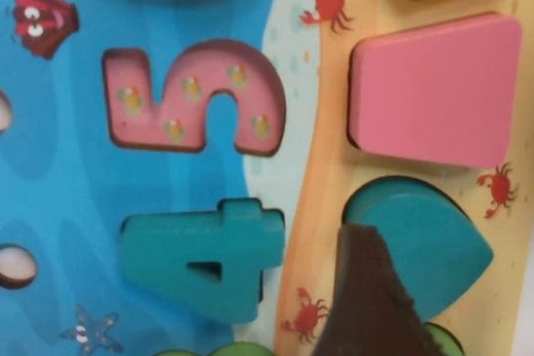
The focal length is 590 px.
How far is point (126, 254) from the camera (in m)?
0.138
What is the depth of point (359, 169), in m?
0.142
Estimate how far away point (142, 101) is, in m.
0.133
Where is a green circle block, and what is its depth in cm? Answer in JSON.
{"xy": [452, 346], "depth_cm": 15.7}
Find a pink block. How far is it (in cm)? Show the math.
Position in the image: (434, 91)
Edge pixels: (350, 76), (515, 94)
Apparent size = sqrt((515 - 350)^2 + (94 - 76)^2) = 166 px
True size: about 3.5 cm
Distance from the camera = focal length * true size / apparent size = 590 * 3.5 / 166 = 12.4 cm
